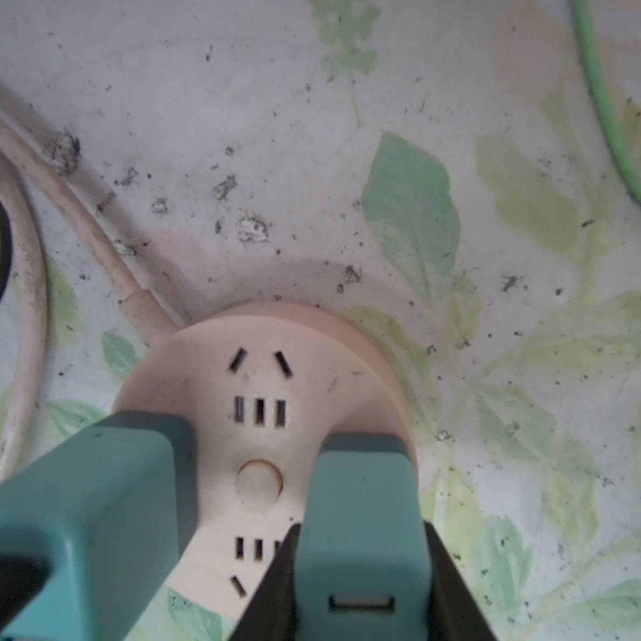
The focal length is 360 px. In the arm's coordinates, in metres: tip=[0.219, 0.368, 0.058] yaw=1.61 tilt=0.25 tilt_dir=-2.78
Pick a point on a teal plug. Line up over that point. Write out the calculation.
Teal plug: pixel (363, 486)
Going straight down, the gripper lands at: (366, 444)
Offset right in the image: about 0.003 m
Offset up in the image: about 0.019 m (as if seen from straight overhead; perspective puts the point's pixel below the landing spot)
Image right, in the arm's axes = (cos(yaw), sin(yaw)) = (cos(1.61), sin(1.61)) = (-0.039, 0.999)
Image up, in the arm's axes = (-sin(yaw), cos(yaw)) = (-0.999, -0.039)
Move = offset right * image right + offset up * image up = 0.003 * (-0.039, 0.999) + 0.019 * (-0.999, -0.039) = (-0.019, 0.002) m
Goal = tip + move = (0.219, 0.368) + (-0.019, 0.002) = (0.200, 0.370) m
Length of the move = sqrt((-0.019)^2 + 0.002^2) = 0.019 m
Lined up already (within 0.02 m)? 0.019 < 0.02, so yes
